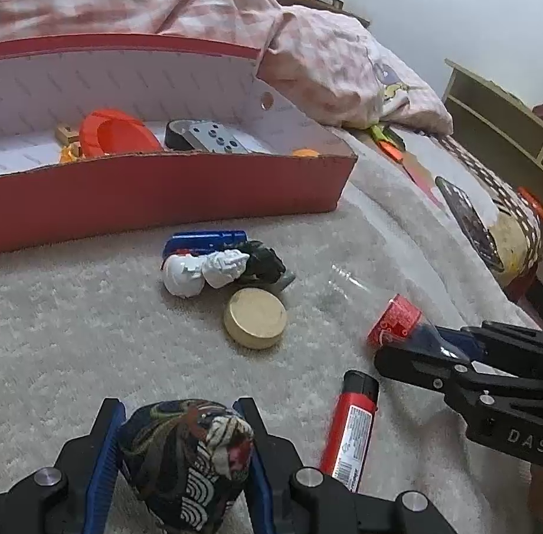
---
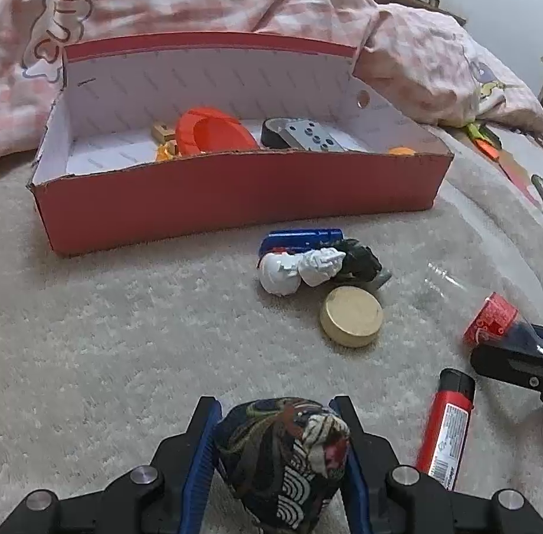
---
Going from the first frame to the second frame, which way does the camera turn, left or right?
Left
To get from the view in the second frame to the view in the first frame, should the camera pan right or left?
Right
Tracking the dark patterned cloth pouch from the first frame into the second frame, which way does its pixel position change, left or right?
Right
